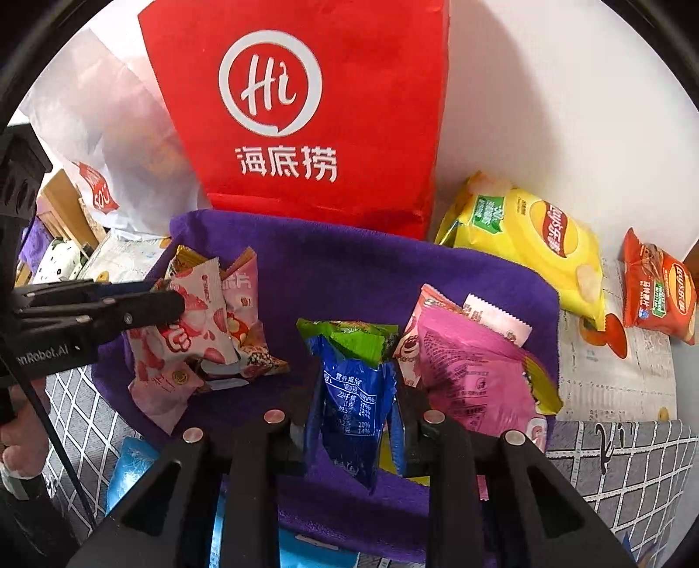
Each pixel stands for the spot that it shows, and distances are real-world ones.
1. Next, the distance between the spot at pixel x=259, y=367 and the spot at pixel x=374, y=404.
9.7 cm
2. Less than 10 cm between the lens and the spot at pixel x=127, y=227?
no
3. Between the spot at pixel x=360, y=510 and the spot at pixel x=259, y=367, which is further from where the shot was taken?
the spot at pixel x=259, y=367
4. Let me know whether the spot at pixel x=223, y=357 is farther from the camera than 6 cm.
yes
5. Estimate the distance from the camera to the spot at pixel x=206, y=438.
6.5 cm
